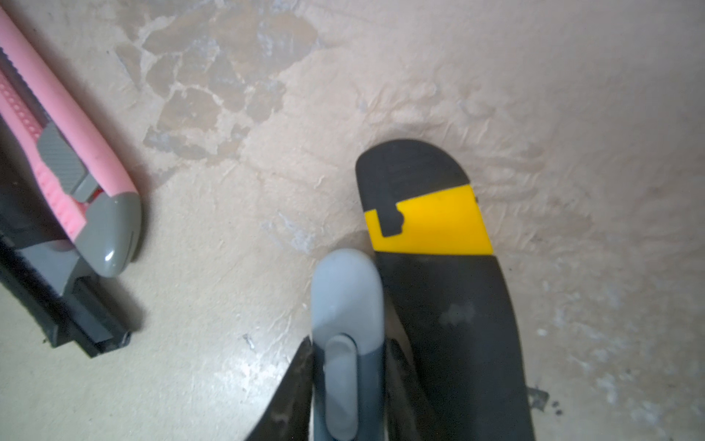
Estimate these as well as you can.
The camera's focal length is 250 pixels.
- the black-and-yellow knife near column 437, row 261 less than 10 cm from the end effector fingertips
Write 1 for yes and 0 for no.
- 1
